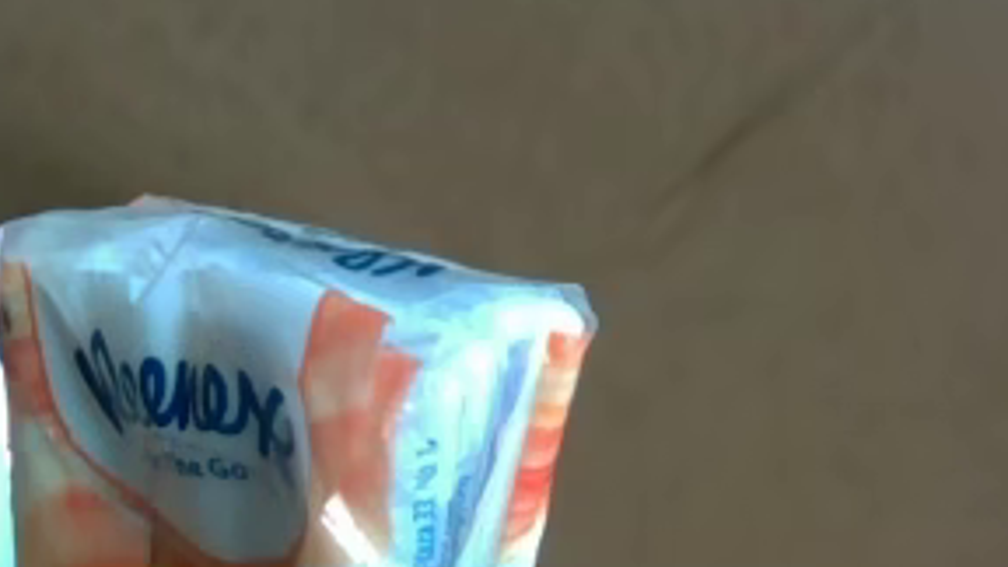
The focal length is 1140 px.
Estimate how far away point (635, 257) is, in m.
0.26
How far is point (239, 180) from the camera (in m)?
0.26
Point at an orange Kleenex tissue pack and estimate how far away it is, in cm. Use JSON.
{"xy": [292, 386], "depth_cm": 8.5}
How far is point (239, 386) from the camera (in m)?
0.09
